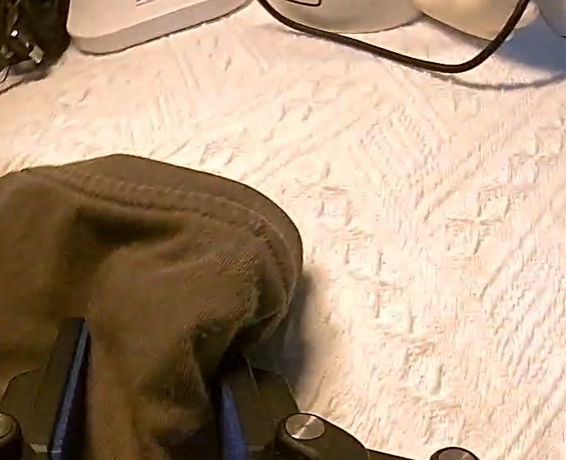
Question: I'd like the distance from the camera to the surface at (403, 434).
[A] 11.1 cm
[B] 6.3 cm
Answer: [A]

Question: Need depth of the surface at (159, 10) from the camera.
[A] 21.5 cm
[B] 10.5 cm
[C] 5.1 cm
Answer: [A]

Question: Estimate the distance from the camera to the surface at (79, 112).
[A] 33.1 cm
[B] 19.7 cm
Answer: [B]

Question: How far apart are the surface at (16, 258) and the surface at (159, 10) in real space, point to point?
[A] 32.4 cm
[B] 154.1 cm
[C] 14.8 cm
[D] 70.6 cm
Answer: [C]

